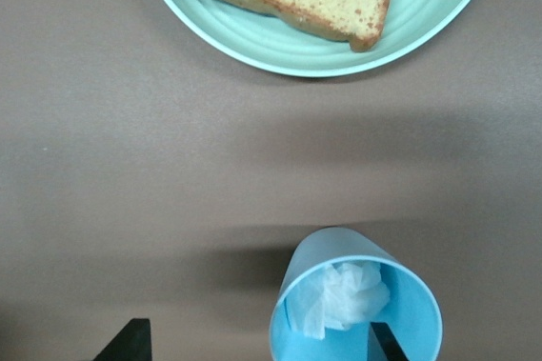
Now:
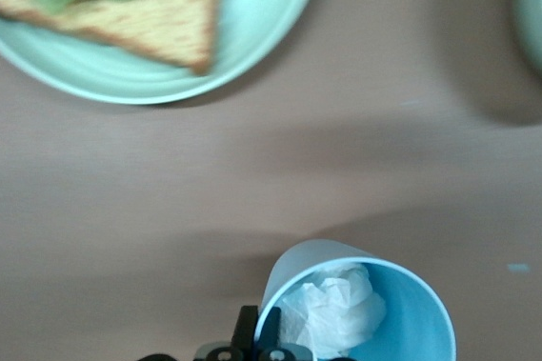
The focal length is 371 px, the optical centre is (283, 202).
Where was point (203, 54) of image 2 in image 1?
[373, 30]
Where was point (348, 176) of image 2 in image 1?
[490, 164]
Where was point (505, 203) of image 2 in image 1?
out of view
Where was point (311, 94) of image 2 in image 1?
[463, 78]
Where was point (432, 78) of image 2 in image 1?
out of view
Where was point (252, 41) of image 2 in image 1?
[420, 19]
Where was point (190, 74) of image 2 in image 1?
[351, 50]
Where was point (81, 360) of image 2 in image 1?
[202, 328]
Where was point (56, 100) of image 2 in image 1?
[207, 69]
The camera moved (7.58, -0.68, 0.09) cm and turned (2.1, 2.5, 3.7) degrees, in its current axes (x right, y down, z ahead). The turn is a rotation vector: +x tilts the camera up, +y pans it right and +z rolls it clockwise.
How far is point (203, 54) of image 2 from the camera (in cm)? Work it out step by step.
In image 1: (373, 30)
Lens distortion: small
Without the rotation = (373, 30) rotated by (-2.1, -2.5, -3.7) degrees = (344, 43)
Disparity in x = 344 − 203 = 141 px
Pixels from centre = 344 − 283 = 61 px
Depth = (focal length × move right − pixels from centre × move ahead) / disparity = (371 × 7.58 − 61 × 0.09) / 141 = (2812.18 − 5.49) / 141 = 2806.69 / 141 = 19.9 cm
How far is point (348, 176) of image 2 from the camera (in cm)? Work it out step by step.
In image 1: (490, 164)
Lens distortion: small
Without the rotation = (490, 164) rotated by (-2.1, -2.5, -3.7) degrees = (466, 166)
Disparity in x = 466 − 348 = 118 px
Pixels from centre = 466 − 283 = 183 px
Depth = (focal length × move right − pixels from centre × move ahead) / disparity = (371 × 7.58 − 183 × 0.09) / 118 = (2812.18 − 16.47) / 118 = 2795.71 / 118 = 23.7 cm
